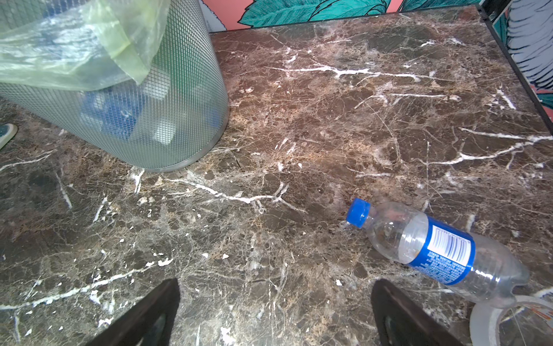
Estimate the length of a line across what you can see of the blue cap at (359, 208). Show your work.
Real span ≈ 3.0 cm
Opposite edges: (352, 224), (364, 200)
Span in pixels = √((364 - 352)² + (224 - 200)²) = 27 px
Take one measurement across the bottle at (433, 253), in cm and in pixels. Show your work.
Real span ≈ 5.2 cm
Opposite edges: (424, 273), (448, 225)
Span in pixels = √((448 - 424)² + (273 - 225)²) = 54 px
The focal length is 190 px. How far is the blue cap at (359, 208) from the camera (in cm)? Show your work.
Depth = focal length · real span / span in pixels = 190 · 3.0 / 27 = 21.1 cm
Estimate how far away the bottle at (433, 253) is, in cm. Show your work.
Depth = focal length · real span / span in pixels = 190 · 5.2 / 54 = 18.3 cm
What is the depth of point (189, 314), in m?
0.24
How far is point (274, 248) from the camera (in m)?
0.26
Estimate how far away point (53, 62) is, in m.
0.14
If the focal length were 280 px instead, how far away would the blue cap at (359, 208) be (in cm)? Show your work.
Depth = focal length · real span / span in pixels = 280 · 3.0 / 27 = 31.1 cm
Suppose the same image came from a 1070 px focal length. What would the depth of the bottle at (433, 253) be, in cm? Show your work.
Depth = focal length · real span / span in pixels = 1070 · 5.2 / 54 = 103.0 cm
